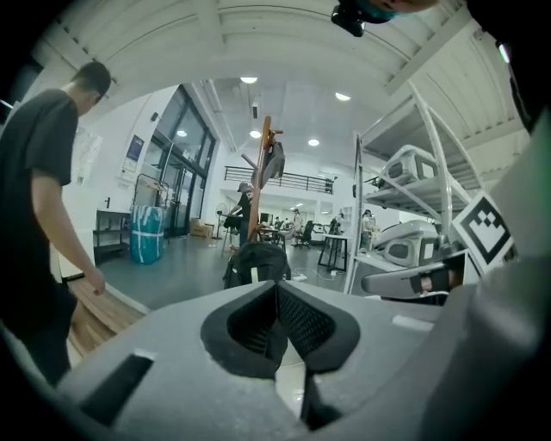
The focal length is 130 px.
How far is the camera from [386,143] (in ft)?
2.339

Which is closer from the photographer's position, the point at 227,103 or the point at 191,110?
the point at 191,110

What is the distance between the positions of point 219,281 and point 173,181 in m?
3.400

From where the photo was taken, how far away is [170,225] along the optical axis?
10.996ft

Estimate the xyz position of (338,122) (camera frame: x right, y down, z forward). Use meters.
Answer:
(2.396, -3.617, 3.969)

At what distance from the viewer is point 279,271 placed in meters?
0.471

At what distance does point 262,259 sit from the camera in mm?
481

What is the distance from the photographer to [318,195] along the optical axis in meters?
5.686

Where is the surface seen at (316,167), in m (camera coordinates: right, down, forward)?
(2.002, -2.481, 5.939)

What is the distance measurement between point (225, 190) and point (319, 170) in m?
4.692

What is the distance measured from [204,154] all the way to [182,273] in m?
4.828

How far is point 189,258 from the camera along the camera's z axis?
88.43 inches

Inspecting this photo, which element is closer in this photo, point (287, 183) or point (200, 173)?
point (200, 173)

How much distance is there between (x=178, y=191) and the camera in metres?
3.545

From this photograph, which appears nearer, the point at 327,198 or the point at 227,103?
the point at 227,103

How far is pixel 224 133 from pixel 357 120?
554.5cm

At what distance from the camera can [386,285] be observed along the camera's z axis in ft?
0.377

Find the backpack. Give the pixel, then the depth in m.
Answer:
(256,263), 0.468 m
